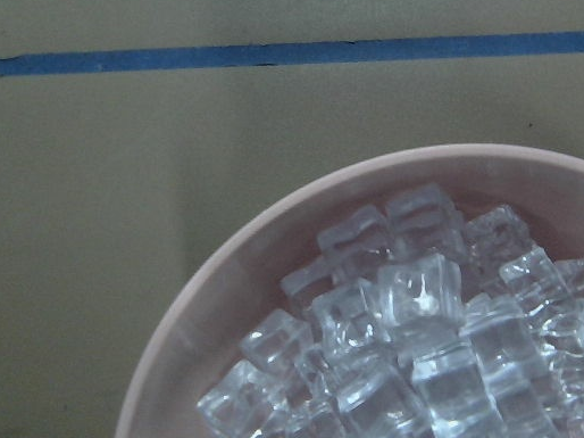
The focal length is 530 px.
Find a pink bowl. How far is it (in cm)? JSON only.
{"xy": [583, 209], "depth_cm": 16.8}
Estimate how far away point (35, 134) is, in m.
0.248
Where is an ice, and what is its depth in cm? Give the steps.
Position in the image: (356, 244)
Edge pixels: (327, 261), (389, 232)
Apparent size = √((389 − 327)² + (261 − 232)²) = 68 px
Real size ≈ 2.5 cm
Depth = focal length × real size ÷ apparent size = 530 × 2.5 ÷ 68 = 19.5 cm
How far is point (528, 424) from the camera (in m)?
0.184
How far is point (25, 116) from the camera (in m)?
0.248
